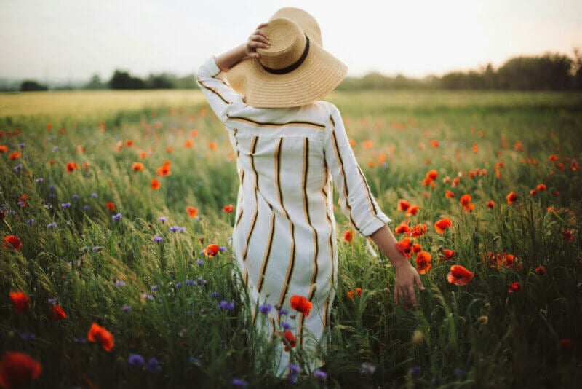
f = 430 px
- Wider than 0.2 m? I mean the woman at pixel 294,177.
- Yes
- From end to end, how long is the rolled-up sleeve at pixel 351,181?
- That's around 0.43 m.
